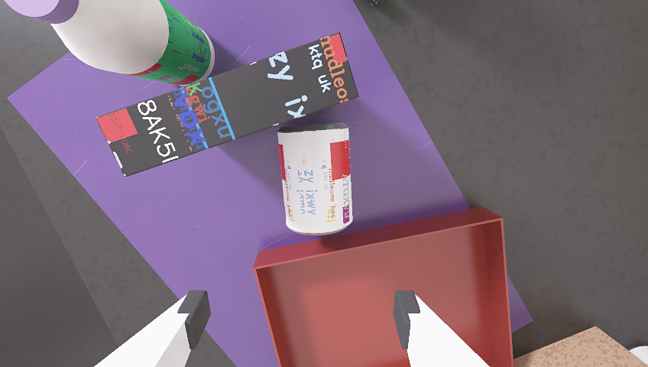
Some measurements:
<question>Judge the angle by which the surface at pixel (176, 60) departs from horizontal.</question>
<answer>90 deg</answer>
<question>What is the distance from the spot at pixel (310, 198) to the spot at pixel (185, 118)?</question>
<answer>6.2 inches</answer>
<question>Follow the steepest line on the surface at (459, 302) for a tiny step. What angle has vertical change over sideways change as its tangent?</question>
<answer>0 deg</answer>
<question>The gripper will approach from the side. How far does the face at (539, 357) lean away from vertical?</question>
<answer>0 deg</answer>
